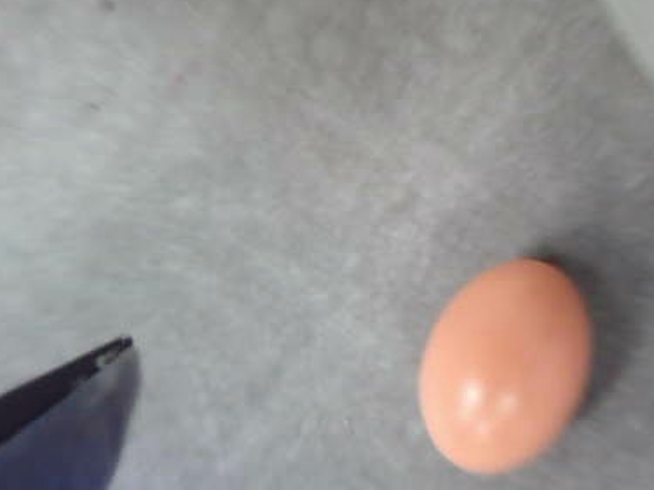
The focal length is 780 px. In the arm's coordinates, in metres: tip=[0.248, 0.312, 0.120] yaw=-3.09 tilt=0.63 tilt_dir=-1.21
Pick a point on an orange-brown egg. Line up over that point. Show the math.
Orange-brown egg: pixel (508, 367)
Spot straight below the gripper: (483, 372)
Offset right in the image ≈ 0.006 m
Offset up in the image ≈ 0.002 m
Image right, in the arm's axes = (cos(yaw), sin(yaw)) = (cos(-3.09), sin(-3.09)) = (-0.999, -0.052)
Image up, in the arm's axes = (-sin(yaw), cos(yaw)) = (0.052, -0.999)
Move = offset right × image right + offset up × image up = 0.006 × (-0.999, -0.052) + 0.002 × (0.052, -0.999) = (-0.006, -0.002) m
New position = tip + move = (0.248, 0.312) + (-0.006, -0.002) = (0.242, 0.310) m
Length of the move = √((-0.006)² + (-0.002)²) = 0.006 m
Lined up to begin with (within 0.02 m)? 0.006 < 0.02, so yes
